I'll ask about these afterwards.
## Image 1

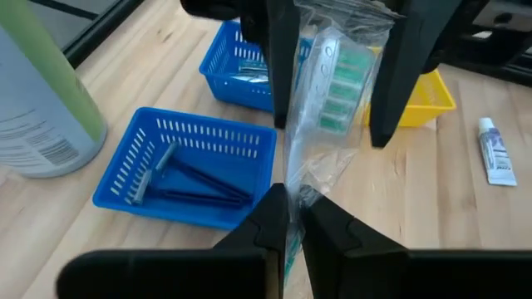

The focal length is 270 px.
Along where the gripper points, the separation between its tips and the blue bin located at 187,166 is 8 inches.
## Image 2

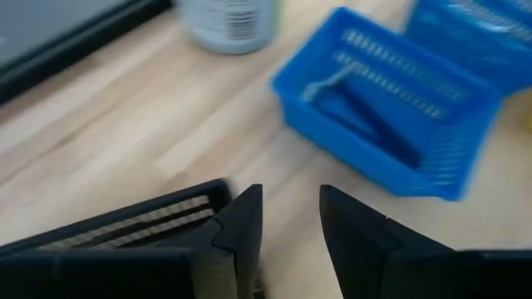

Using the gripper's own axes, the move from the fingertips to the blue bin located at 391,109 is 4 inches to the right, 0 inches up and 7 inches forward.
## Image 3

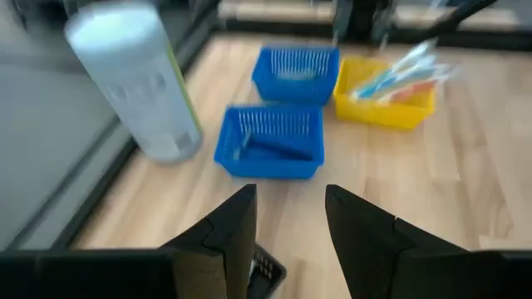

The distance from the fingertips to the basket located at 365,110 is 15 inches.
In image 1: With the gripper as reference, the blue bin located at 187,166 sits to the left.
